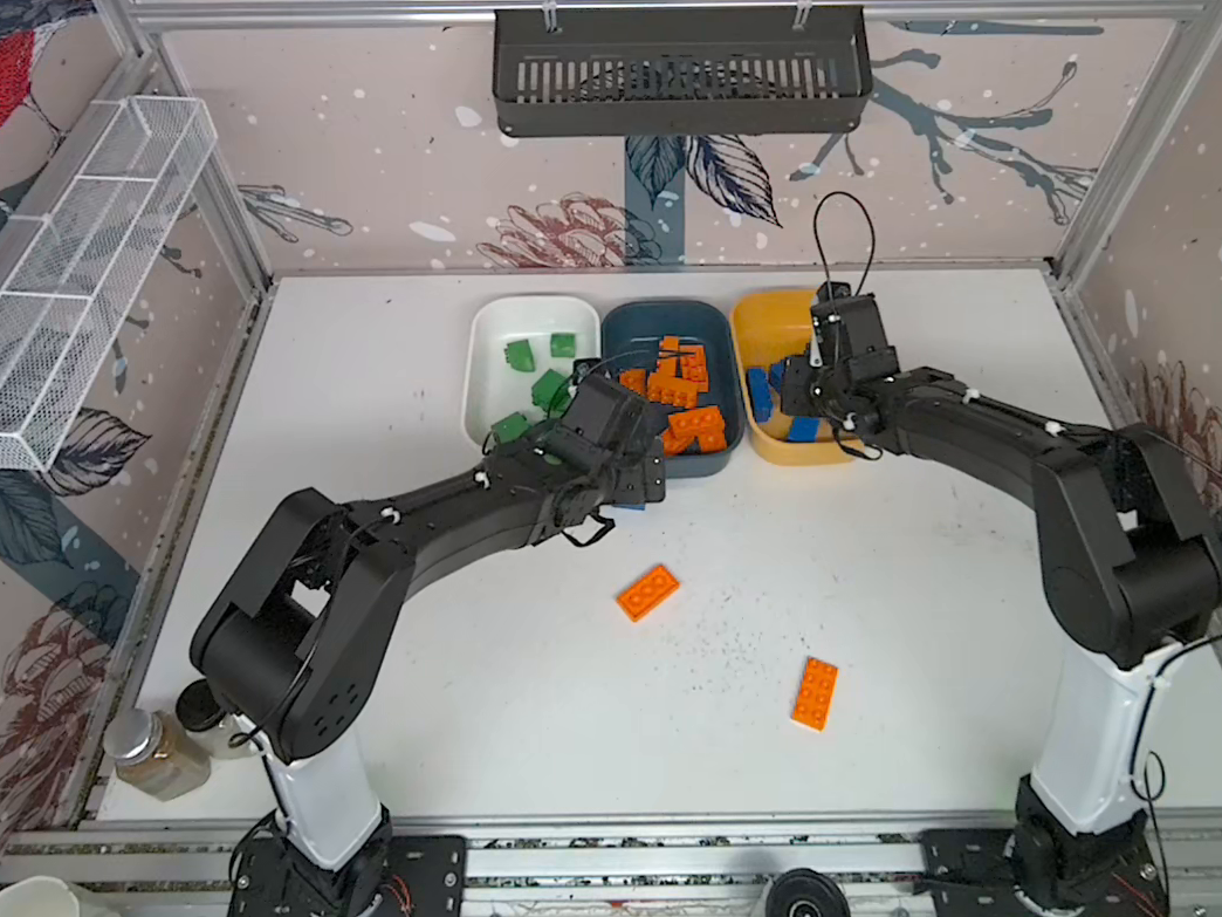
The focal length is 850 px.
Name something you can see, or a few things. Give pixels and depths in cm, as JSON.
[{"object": "orange lego brick", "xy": [705, 424], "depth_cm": 104.1}, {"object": "orange lego brick lone", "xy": [818, 681], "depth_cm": 85.6}, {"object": "blue lego brick", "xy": [762, 417], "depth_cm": 105.4}, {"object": "orange lego brick tilted", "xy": [656, 586], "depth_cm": 92.0}]
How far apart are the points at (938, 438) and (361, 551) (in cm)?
44.9
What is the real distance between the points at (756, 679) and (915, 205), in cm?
69.6
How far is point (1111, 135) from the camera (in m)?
1.105
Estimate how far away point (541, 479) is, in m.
0.655
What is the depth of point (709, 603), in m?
0.915
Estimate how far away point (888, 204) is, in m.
1.202
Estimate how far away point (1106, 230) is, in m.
1.186
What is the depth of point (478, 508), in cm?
59.3
